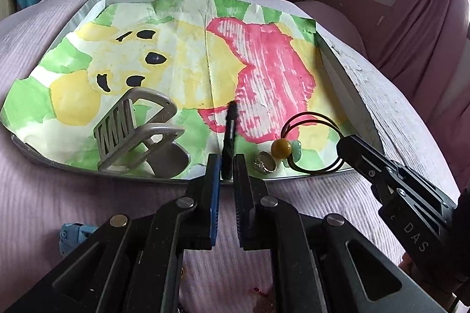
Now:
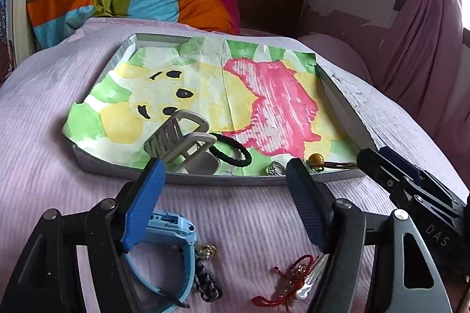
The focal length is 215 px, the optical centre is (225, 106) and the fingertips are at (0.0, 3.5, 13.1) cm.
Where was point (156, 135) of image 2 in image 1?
[105, 120]
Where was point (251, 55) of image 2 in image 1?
[241, 15]
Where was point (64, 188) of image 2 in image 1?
[7, 189]
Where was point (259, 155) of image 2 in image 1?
[243, 141]
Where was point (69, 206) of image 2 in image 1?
[13, 212]
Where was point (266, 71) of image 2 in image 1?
[258, 35]
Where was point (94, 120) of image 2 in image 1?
[42, 97]
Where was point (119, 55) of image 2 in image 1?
[83, 14]
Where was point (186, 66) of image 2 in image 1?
[162, 25]
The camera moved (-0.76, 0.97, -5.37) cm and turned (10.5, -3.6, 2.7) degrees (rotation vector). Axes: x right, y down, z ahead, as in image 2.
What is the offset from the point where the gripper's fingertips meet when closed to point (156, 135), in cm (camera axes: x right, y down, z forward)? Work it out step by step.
Match in image 1: (105, 120)
Lens distortion: too large to triangulate
Depth ≈ 17.3 cm
Right of the camera ≈ -5.8 cm
Down from the camera ≈ 2.4 cm
From the fingertips = (right, down, depth) - fingertips = (-5.8, 2.4, 17.3) - (0.0, 3.5, 13.1) = (-5.8, -1.1, 4.2) cm
Would the fingertips close on that exact spot? no
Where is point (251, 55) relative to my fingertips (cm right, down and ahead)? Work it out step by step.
Match in image 1: (241, 15)
Lens distortion: small
With the camera's turn undone = (241, 15) rotated by (-10.5, 3.6, -2.7) degrees = (250, 57)
Parallax in y = 57 - 55 = 2 px, too small to triangulate
Depth ≈ 36.5 cm
Right of the camera ≈ 4.5 cm
Down from the camera ≈ -8.9 cm
From the fingertips = (right, down, depth) - fingertips = (4.5, -8.9, 36.5) - (0.0, 3.5, 13.1) = (4.5, -12.4, 23.4) cm
Would the fingertips close on that exact spot? no
